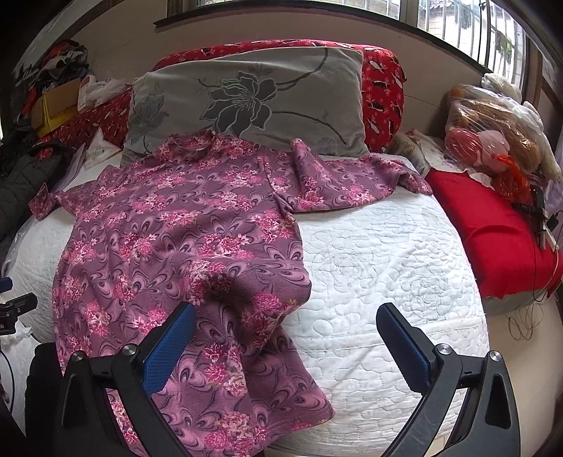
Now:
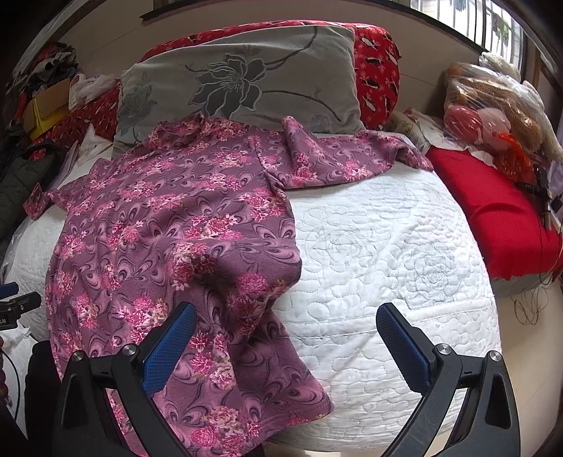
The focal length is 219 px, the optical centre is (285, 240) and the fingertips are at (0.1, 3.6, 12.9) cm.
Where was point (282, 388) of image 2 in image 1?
[289, 396]
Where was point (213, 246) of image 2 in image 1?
[230, 266]
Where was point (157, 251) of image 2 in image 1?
[171, 266]
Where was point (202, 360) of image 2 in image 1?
[216, 369]
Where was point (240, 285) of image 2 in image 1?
[256, 303]
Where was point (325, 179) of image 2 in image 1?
[331, 204]
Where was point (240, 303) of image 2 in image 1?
[255, 320]
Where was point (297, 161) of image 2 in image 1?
[305, 185]
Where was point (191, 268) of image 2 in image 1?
[208, 285]
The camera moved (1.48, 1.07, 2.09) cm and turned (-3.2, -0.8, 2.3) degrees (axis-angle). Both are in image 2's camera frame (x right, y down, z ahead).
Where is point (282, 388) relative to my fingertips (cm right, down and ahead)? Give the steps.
Same point in image 1: (289, 396)
Lens distortion: too large to triangulate
Depth ~ 16.3 cm
Right of the camera ~ -0.3 cm
Down from the camera ~ 13.3 cm
From the fingertips = (right, down, depth) - fingertips = (-0.3, 13.3, 16.3) - (0.1, 3.6, 12.9) = (-0.4, 9.7, 3.4) cm
Between the fingers? no
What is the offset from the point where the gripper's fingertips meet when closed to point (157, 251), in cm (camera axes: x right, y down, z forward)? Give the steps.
Same point in image 1: (171, 266)
Lens distortion: too large to triangulate
Depth ~ 22.8 cm
Right of the camera ~ -15.3 cm
Down from the camera ~ 1.3 cm
From the fingertips = (right, down, depth) - fingertips = (-15.3, 1.3, 22.8) - (0.1, 3.6, 12.9) = (-15.4, -2.3, 9.9) cm
Between the fingers? no
